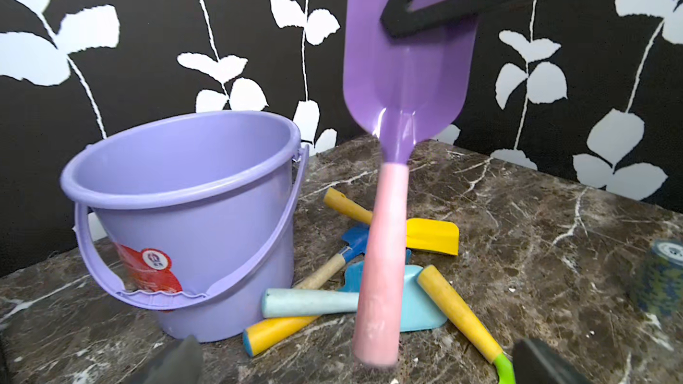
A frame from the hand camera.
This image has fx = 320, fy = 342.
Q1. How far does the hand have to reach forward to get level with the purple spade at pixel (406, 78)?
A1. 0.125 m

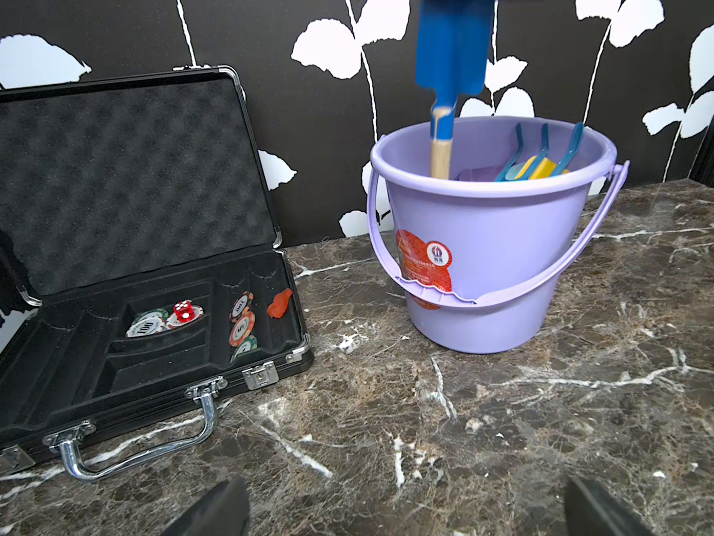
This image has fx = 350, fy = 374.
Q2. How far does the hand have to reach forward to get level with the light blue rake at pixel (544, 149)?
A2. 0.328 m

